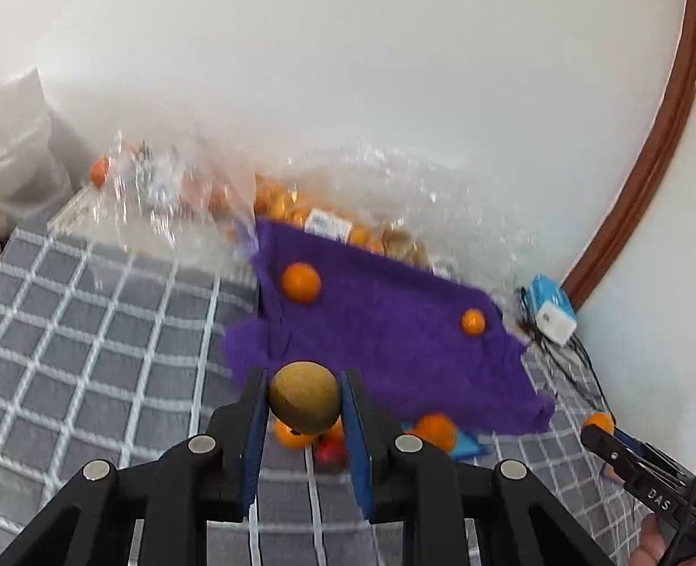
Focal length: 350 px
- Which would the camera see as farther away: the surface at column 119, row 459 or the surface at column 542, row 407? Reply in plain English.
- It would be the surface at column 542, row 407.
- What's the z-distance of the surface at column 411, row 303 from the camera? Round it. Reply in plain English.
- Maybe 44 centimeters.
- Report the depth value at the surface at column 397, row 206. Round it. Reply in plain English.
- It's roughly 52 centimeters from the lens.
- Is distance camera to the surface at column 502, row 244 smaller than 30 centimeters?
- Nope
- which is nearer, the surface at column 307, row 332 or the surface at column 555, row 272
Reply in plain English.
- The surface at column 307, row 332, by the look of it.
